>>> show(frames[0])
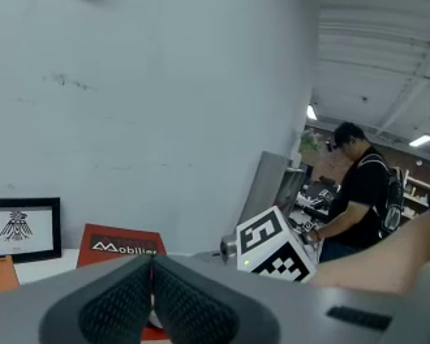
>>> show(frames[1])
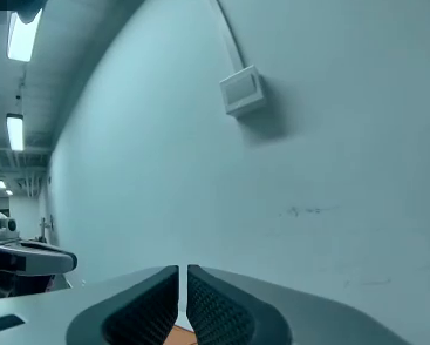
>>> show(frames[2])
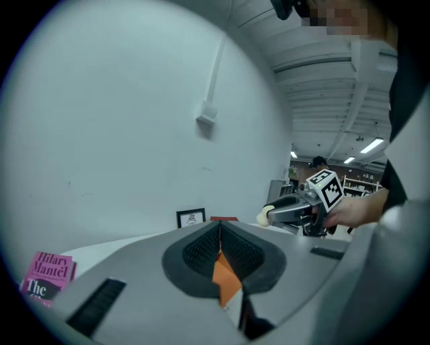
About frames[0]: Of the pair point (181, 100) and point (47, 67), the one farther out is point (181, 100).
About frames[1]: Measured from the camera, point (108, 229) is 32.4 in away.
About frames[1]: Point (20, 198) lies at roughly 103.3 in from the camera.
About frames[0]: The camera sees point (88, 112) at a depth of 11.1 in.
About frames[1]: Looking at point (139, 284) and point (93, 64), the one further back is point (93, 64).
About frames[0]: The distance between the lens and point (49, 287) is 2.0 in.
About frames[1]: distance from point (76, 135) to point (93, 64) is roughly 23.9 in
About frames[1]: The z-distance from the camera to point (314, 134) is 12.8 in.
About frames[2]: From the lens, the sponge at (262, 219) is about 8.9 in away.
